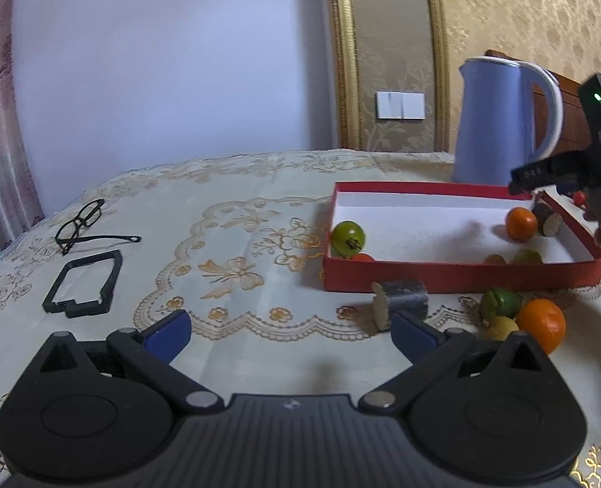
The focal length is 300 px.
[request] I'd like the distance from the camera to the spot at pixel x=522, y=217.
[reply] 284 millimetres
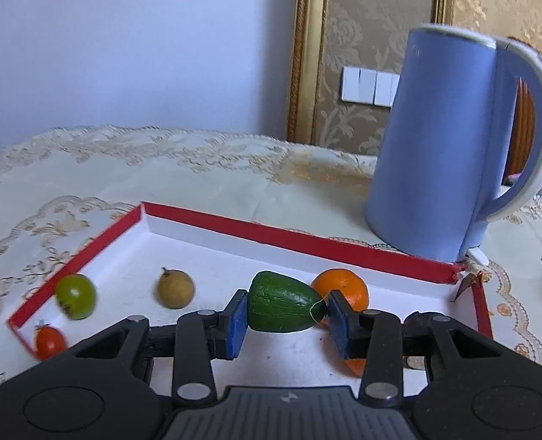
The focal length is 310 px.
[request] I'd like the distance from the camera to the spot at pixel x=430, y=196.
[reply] 275 millimetres
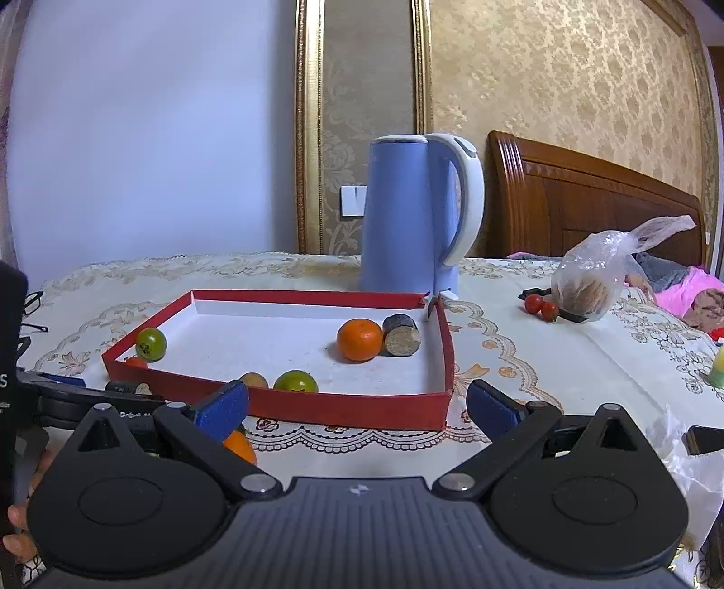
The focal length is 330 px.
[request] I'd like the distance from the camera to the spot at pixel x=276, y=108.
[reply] 906 millimetres
